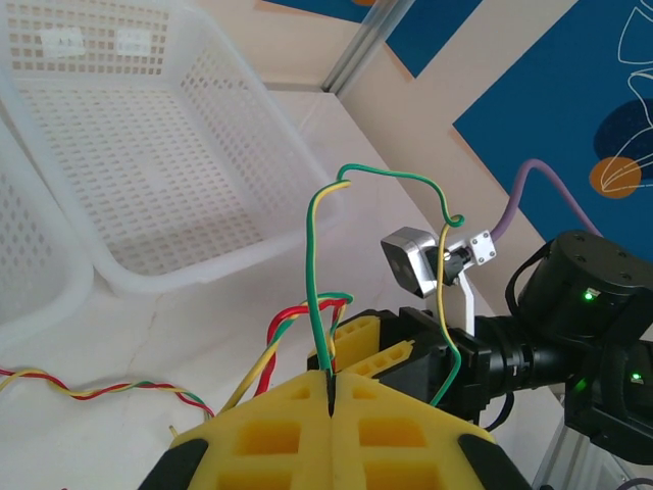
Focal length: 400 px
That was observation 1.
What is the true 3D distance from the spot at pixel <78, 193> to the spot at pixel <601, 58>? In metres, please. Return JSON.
{"result_m": 0.675}
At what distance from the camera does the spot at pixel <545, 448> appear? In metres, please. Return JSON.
{"result_m": 0.578}
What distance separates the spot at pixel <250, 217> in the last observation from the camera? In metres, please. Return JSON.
{"result_m": 0.493}
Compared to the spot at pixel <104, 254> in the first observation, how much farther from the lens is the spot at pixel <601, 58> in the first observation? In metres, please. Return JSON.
{"result_m": 0.281}
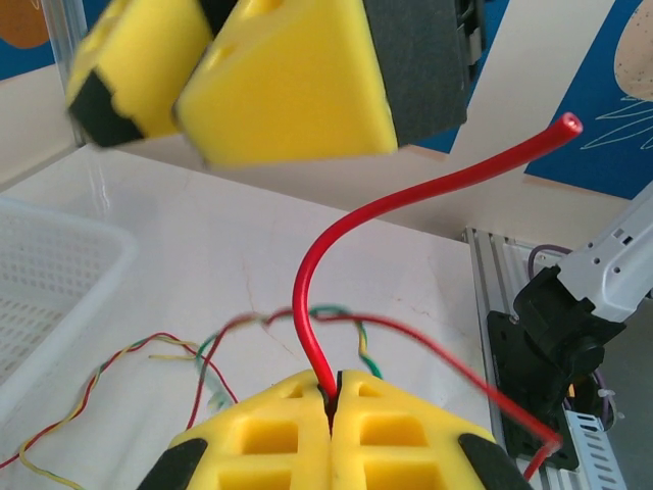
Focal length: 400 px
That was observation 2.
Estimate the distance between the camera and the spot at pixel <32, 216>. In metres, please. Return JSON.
{"result_m": 0.397}
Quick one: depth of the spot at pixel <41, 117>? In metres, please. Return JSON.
{"result_m": 0.652}
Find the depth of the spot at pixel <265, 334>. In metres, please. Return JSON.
{"result_m": 0.462}
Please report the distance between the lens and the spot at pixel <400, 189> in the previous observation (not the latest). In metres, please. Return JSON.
{"result_m": 0.738}
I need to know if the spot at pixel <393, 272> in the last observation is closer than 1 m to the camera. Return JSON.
{"result": true}
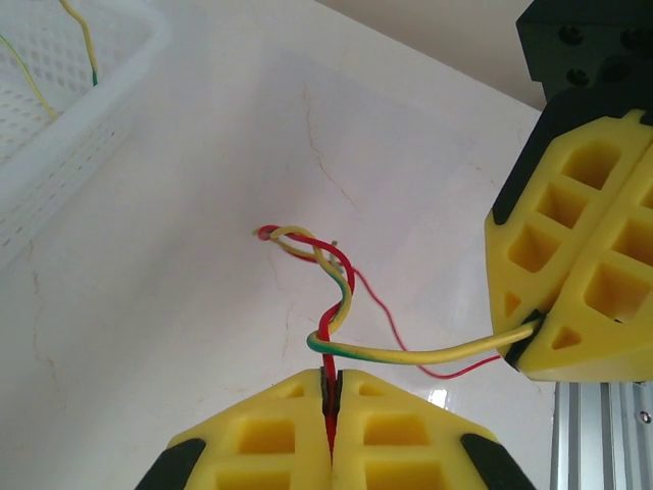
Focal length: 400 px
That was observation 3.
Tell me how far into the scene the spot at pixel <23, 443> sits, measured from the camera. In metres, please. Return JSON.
{"result_m": 0.228}
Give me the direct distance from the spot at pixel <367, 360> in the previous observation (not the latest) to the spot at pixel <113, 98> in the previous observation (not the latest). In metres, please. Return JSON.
{"result_m": 0.401}
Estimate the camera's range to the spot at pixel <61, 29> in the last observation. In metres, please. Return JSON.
{"result_m": 0.329}
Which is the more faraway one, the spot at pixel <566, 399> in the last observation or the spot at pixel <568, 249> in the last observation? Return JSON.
{"result": "spot at pixel <566, 399> in the last observation"}
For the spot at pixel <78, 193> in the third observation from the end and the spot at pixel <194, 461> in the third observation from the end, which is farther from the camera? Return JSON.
{"result": "spot at pixel <78, 193> in the third observation from the end"}
